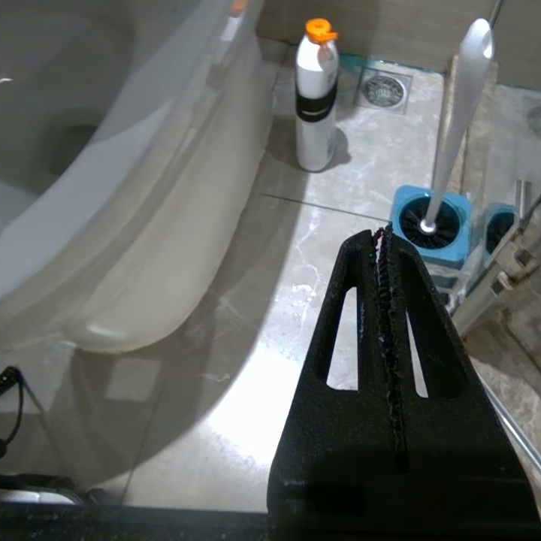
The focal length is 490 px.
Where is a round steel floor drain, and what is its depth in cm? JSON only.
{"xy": [384, 91], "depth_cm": 88.8}
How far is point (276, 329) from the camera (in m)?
0.702
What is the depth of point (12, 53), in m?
0.523
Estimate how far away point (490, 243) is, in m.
0.498
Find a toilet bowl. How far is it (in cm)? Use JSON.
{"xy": [60, 119], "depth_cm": 57.8}
